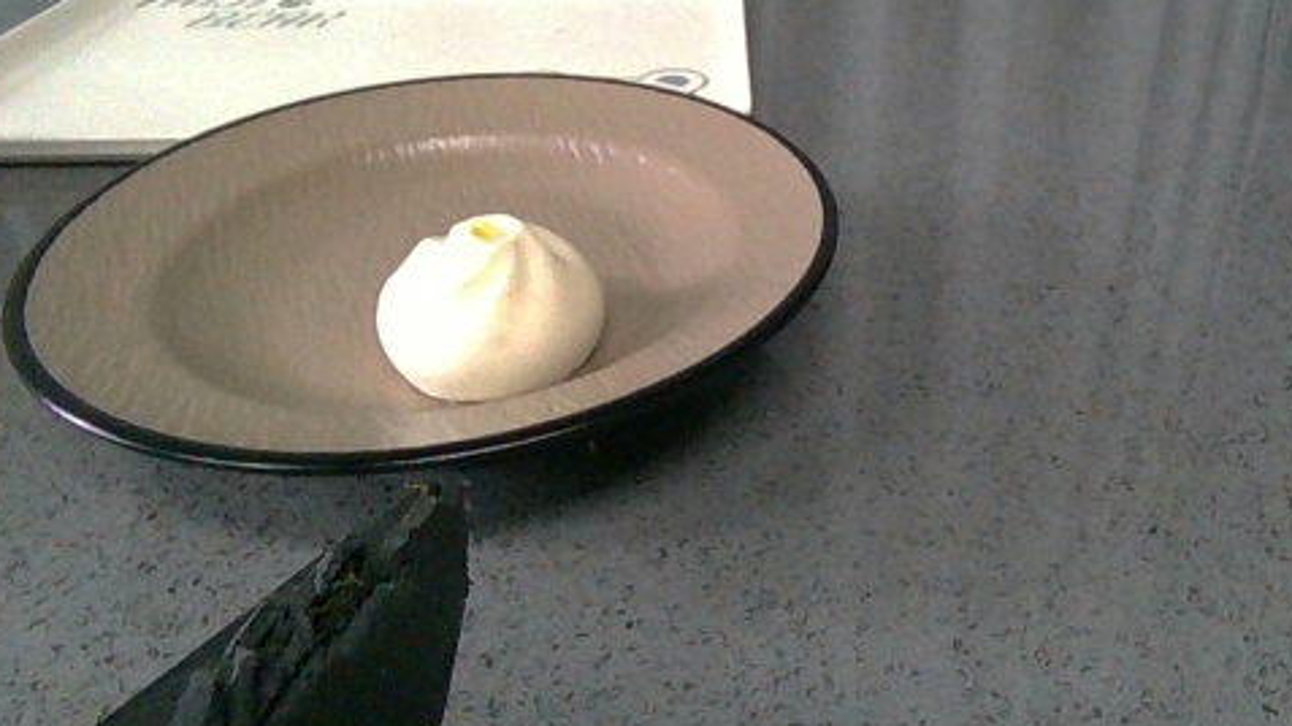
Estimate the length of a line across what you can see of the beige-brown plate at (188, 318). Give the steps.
True size: about 20.8 cm
Edges: (7, 329), (834, 217)
Apparent size = sqrt((834 - 7)^2 + (329 - 217)^2) = 835 px
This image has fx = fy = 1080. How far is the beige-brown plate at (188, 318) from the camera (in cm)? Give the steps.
Distance = focal length * true size / apparent size = 1080 * 20.8 / 835 = 26.9 cm
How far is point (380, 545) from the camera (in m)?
0.09
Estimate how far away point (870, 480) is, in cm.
28.6
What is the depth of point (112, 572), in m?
0.25
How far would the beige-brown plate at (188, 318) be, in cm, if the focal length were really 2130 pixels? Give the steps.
Distance = focal length * true size / apparent size = 2130 * 20.8 / 835 = 53.1 cm
